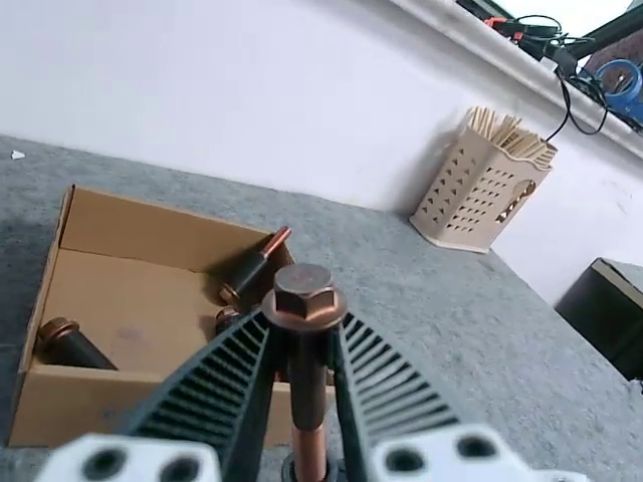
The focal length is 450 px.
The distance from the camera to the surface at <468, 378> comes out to 42.1 cm.
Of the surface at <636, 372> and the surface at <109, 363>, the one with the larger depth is the surface at <636, 372>.
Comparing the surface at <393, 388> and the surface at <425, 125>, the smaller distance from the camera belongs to the surface at <393, 388>.
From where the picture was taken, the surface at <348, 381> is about 9.5 cm away.
